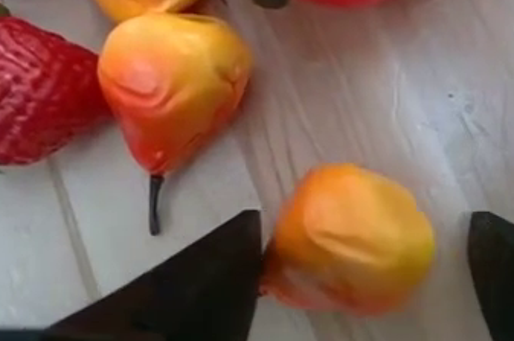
[request] Tracing a straight line with your finger from the orange pear-shaped fruit seen at (174, 84) toward the small orange fruit seen at (350, 241), do you move left or right?
[reply] Right
[request] On a slide of this picture viewed from its reverse side, which way from the orange pear-shaped fruit seen at (174, 84) is the small orange fruit seen at (350, 241), right or left?
[reply] Left
